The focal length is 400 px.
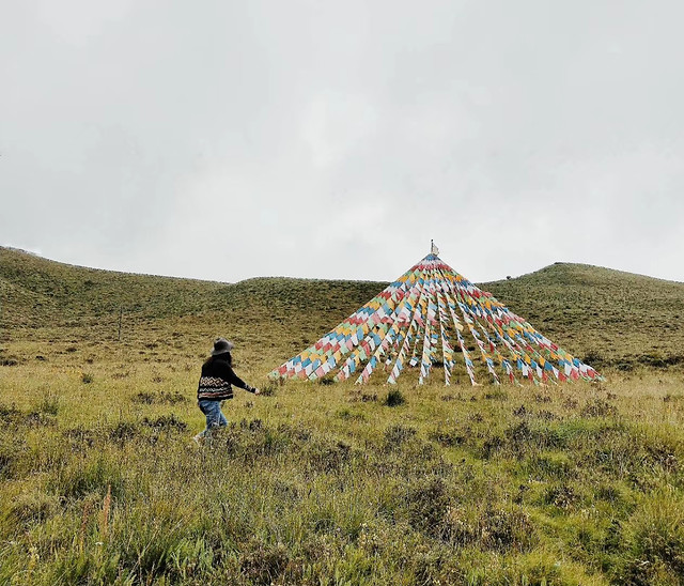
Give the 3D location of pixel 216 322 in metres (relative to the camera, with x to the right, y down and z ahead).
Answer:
(-11.31, 2.65, 36.09)

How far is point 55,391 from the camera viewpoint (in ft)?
34.9

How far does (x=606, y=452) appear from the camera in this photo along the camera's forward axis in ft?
20.9

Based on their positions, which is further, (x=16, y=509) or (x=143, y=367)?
(x=143, y=367)

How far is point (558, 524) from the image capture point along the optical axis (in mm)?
4590

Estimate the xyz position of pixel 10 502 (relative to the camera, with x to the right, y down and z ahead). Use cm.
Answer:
(-316, 199, 381)

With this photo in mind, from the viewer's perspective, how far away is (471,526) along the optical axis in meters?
4.22

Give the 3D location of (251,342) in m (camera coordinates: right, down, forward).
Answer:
(-6.27, 3.45, 27.81)

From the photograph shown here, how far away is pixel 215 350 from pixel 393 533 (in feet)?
16.3

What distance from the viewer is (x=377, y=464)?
19.5 ft

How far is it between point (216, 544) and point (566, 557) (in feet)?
11.2

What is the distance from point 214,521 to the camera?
3725 millimetres

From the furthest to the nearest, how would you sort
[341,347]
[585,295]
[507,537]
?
[585,295] → [341,347] → [507,537]

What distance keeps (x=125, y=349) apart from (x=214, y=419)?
20320mm

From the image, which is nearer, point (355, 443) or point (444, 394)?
point (355, 443)

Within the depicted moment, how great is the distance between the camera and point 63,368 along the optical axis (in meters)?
16.4

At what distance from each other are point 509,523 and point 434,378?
10819mm

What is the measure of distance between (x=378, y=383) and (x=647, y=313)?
1354 inches

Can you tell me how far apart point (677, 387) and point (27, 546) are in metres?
15.8

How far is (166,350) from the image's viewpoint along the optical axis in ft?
79.7

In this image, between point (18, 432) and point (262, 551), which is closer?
point (262, 551)

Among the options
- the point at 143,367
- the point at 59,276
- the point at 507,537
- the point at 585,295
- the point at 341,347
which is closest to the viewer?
the point at 507,537

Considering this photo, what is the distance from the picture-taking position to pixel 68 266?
2630 inches
